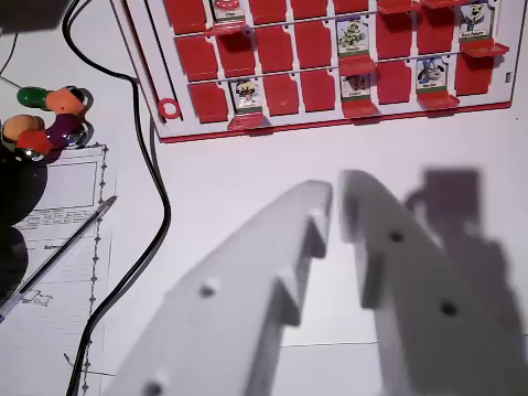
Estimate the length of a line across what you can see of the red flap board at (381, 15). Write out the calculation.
Physical span: about 30.8 cm
Edge pixels: (118, 15), (524, 15)
Apparent span = 524 - 118 = 406 px
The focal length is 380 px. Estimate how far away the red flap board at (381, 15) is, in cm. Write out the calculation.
Distance = focal length * physical span / apparent span = 380 * 30.8 / 406 = 28.8 cm
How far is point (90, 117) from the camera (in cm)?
37.1
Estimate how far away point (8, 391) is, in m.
0.306
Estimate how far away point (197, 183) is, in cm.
34.1
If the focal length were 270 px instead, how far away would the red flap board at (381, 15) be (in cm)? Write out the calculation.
Distance = focal length * physical span / apparent span = 270 * 30.8 / 406 = 20.5 cm
